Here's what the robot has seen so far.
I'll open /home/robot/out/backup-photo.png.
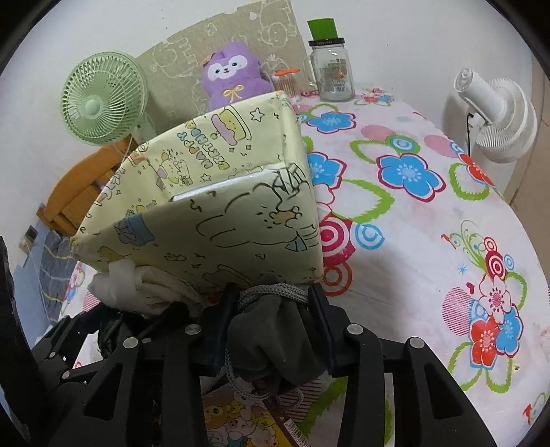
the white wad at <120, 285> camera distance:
100 mm
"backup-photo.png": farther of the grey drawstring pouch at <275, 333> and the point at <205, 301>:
The point at <205, 301>
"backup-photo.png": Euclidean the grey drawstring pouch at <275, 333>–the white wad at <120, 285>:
94 mm
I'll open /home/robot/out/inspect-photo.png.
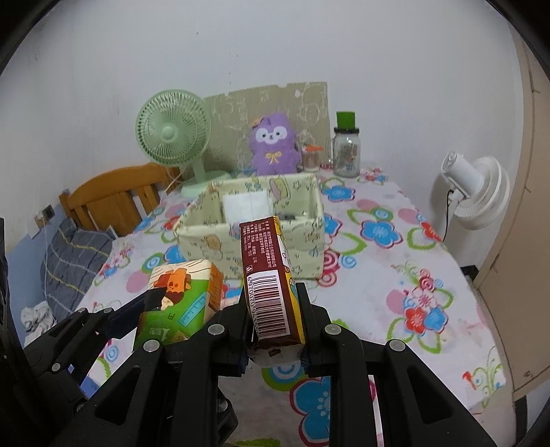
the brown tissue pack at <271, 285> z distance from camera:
87 mm
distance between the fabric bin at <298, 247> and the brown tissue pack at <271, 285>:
172 mm
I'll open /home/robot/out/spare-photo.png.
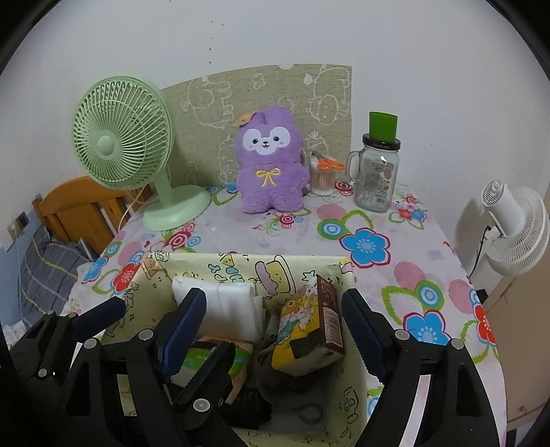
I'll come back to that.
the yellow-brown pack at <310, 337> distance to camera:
128 mm
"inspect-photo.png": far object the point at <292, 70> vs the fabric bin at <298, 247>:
The point at <292, 70>
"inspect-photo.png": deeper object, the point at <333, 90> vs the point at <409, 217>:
The point at <333, 90>
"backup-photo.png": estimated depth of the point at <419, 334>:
106 mm
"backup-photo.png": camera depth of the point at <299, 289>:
105 mm
